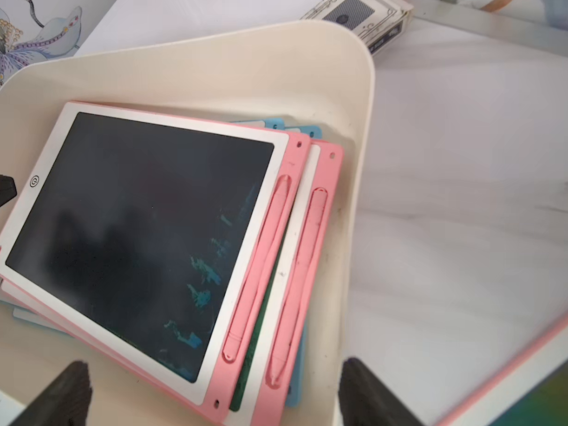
Input: I want to know how far the surface at (25, 283) is from the camera. [millimetres]
Output: Estimated at 244 mm.
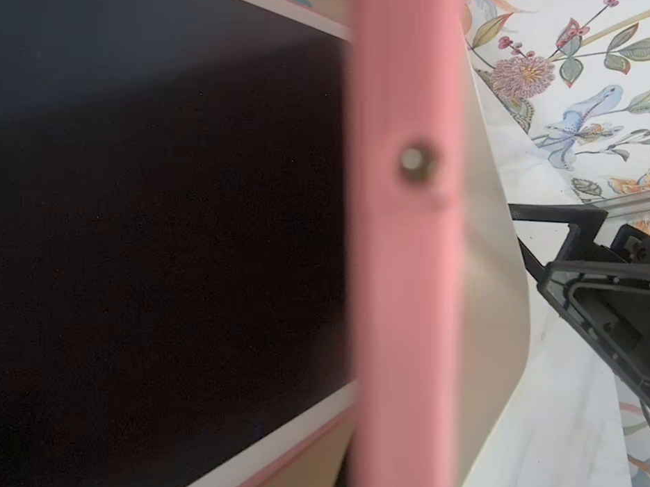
Input: I want to know how far the surface at (114, 201) is from the camera. [millimetres]
Output: Estimated at 157 mm.
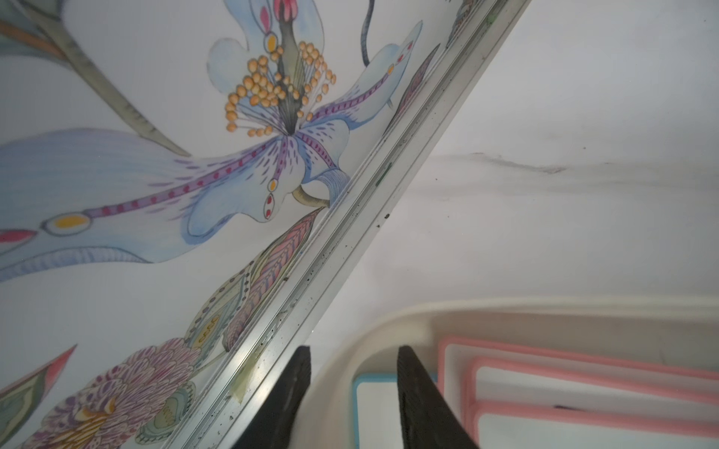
Input: I want to know how far the surface at (364, 415) is from the camera. [millimetres]
Output: Estimated at 138 mm.
